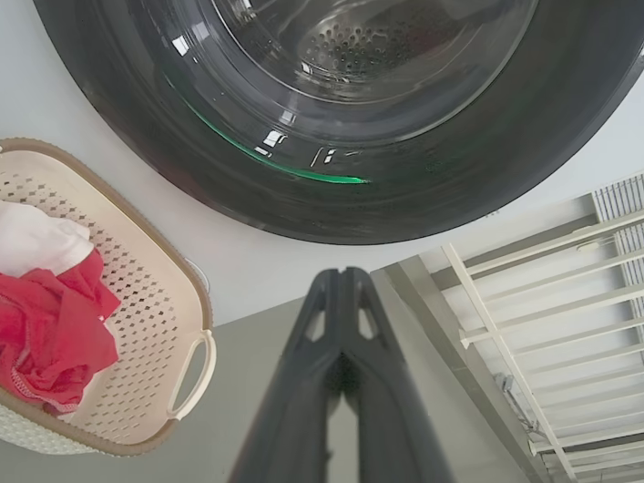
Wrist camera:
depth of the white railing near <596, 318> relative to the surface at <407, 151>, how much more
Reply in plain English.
Measured from the camera, the white railing near <596, 318> sits behind the surface at <407, 151> by 1309 mm.
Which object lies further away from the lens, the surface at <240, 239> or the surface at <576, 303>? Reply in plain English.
Of the surface at <240, 239> and the surface at <576, 303>, the one sitting further away is the surface at <576, 303>.
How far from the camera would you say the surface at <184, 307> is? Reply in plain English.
The estimated depth of the surface at <184, 307> from the camera is 552 mm.
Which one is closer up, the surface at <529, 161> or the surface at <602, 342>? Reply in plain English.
In the comparison between the surface at <529, 161> and the surface at <602, 342>, the closer to the camera is the surface at <529, 161>.
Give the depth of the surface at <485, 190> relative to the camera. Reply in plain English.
The range from the camera to the surface at <485, 190> is 404 mm.
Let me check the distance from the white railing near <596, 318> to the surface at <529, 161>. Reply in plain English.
The distance separating the white railing near <596, 318> and the surface at <529, 161> is roughly 1654 mm.
